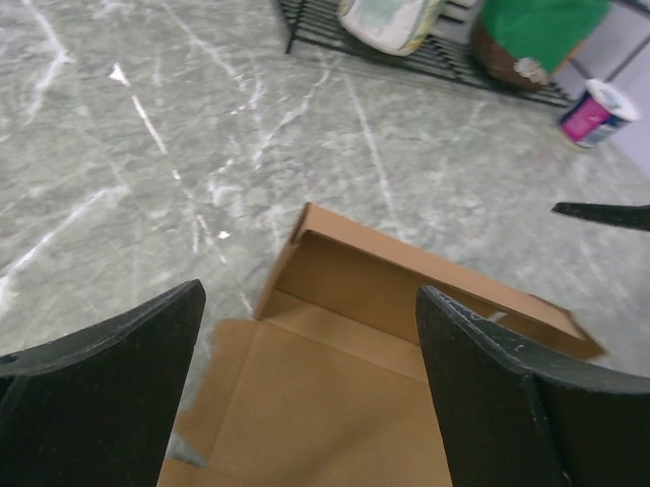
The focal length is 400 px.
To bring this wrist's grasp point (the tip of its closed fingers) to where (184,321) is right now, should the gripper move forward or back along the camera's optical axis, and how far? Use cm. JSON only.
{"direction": "back", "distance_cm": 1.8}

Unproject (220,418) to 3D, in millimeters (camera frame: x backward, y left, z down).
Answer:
(-203, 53, 89)

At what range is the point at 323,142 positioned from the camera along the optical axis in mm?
345

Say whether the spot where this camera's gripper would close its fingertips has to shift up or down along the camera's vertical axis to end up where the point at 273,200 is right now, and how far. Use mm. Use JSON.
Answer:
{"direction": "up", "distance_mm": 51}

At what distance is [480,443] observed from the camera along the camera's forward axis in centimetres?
8.7

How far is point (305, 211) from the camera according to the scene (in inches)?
7.35

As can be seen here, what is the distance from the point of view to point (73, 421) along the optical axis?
7.5 centimetres

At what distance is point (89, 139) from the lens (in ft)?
0.871

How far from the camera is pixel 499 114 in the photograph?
48.6 centimetres

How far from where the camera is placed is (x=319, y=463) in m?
0.208

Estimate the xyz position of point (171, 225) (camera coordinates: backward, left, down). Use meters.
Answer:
(-0.253, 0.097, -0.013)

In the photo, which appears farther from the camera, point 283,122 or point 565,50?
point 565,50

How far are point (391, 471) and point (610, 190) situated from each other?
45.8cm

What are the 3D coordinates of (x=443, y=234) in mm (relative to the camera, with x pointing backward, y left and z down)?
(-336, -101, -9)

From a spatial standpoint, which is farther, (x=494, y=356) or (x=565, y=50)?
(x=565, y=50)

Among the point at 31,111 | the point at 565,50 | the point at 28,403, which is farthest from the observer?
the point at 565,50

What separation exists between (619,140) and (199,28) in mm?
593

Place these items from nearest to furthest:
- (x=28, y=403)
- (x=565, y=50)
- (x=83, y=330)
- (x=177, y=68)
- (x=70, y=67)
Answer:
1. (x=28, y=403)
2. (x=83, y=330)
3. (x=70, y=67)
4. (x=177, y=68)
5. (x=565, y=50)

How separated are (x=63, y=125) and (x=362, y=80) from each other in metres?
0.282

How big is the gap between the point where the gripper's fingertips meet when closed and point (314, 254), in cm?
6.7

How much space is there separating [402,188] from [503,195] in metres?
0.122

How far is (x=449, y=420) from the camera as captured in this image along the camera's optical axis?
10.9 centimetres

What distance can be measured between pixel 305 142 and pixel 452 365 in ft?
0.868

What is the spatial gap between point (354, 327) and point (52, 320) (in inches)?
6.69

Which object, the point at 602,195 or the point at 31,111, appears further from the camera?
the point at 602,195

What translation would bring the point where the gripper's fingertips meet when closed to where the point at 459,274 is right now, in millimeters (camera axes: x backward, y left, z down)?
(-44, -72, -4)

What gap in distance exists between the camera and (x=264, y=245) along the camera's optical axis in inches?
10.59
